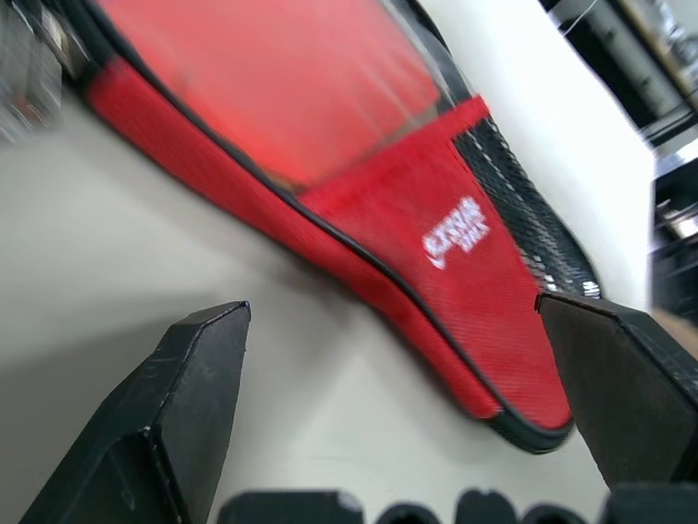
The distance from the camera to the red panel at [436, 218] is 152 millimetres.
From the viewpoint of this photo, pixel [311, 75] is 155 millimetres away.
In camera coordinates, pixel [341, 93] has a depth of 162 millimetres.
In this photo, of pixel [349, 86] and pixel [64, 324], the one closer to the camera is pixel [64, 324].
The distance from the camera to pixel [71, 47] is 95 millimetres.
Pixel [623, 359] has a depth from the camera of 71 millimetres.
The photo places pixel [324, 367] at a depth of 120 millimetres.
